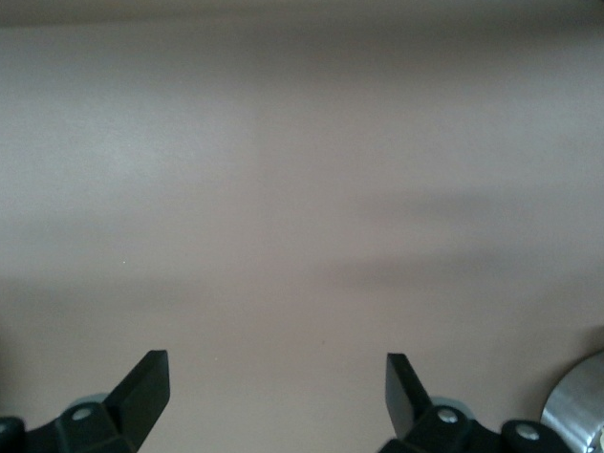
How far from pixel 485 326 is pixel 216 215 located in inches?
14.90

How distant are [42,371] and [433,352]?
526 mm

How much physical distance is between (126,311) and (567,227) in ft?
1.888

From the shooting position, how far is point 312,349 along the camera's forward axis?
489 mm

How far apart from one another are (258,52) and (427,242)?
0.308m

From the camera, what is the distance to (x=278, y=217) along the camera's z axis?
1.512 ft

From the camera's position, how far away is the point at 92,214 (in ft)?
1.518

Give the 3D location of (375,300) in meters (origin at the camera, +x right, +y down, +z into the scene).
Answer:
(0.095, 0.096, 0.477)

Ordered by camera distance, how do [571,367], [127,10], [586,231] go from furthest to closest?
[571,367], [586,231], [127,10]

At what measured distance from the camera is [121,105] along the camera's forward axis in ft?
1.448

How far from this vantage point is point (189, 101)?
0.440 meters

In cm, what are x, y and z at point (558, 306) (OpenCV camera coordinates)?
(33.6, 10.5, 47.7)

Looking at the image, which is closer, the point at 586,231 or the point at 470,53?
the point at 470,53

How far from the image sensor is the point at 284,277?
47.3cm

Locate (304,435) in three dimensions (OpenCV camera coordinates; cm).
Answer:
(0.3, 29.0, 51.0)

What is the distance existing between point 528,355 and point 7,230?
27.43 inches

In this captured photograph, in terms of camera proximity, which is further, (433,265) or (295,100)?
(433,265)

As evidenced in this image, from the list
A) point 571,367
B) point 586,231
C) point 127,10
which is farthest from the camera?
point 571,367

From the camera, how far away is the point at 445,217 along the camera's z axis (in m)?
0.459

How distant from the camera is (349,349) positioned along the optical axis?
48.8 cm

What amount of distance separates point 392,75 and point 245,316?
0.349 meters

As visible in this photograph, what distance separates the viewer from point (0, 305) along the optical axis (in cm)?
48.3
